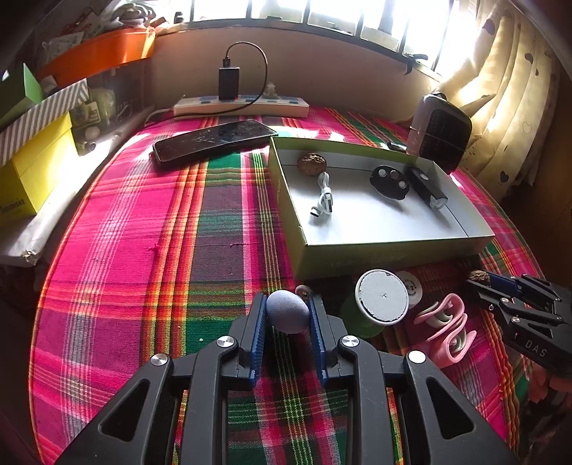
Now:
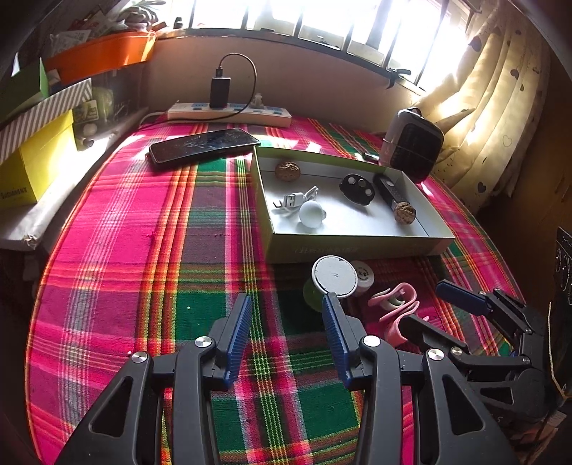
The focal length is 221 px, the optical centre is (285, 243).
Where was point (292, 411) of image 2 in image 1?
[328, 455]
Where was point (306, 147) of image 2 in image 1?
[329, 138]
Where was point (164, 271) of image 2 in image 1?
[170, 293]
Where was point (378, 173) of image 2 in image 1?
[408, 164]
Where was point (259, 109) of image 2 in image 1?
[273, 99]
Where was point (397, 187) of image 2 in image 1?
[430, 179]
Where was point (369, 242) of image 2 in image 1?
[415, 248]
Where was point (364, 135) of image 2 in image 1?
[386, 124]
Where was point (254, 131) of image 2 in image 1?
[270, 122]
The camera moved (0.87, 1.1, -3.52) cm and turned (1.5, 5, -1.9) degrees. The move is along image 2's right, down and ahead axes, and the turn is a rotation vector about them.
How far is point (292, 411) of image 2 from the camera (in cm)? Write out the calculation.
Same point in image 1: (328, 455)
Lens distortion: too large to triangulate
Depth: about 11.0 cm
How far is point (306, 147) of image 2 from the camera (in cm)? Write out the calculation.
Same point in image 1: (329, 138)
Lens distortion: too large to triangulate
Depth: about 36.0 cm
